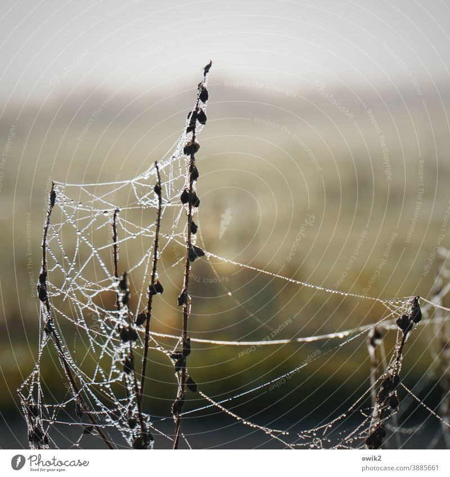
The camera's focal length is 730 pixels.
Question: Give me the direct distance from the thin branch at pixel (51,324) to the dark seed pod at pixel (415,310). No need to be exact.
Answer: 117 mm.

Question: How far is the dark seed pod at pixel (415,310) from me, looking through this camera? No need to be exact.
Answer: 238 mm.

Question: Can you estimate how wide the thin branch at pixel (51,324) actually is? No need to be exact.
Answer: 2 mm.

